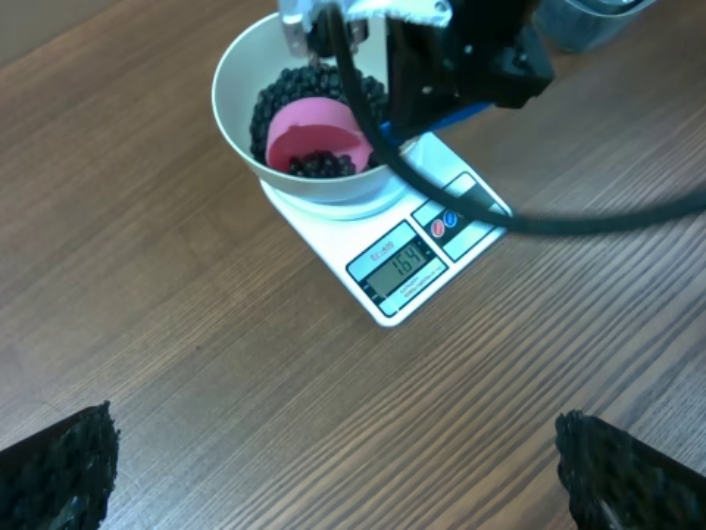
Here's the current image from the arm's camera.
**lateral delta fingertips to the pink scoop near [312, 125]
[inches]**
It comes to 1.0 inches left.

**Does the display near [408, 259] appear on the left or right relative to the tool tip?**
I'm going with right.

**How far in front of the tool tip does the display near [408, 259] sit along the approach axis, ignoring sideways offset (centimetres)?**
28.4 centimetres.

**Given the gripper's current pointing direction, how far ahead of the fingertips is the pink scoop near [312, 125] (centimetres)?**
Close to 26.5 centimetres.

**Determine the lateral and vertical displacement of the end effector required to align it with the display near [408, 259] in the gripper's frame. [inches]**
Move 1.9 inches right and 3.8 inches down.

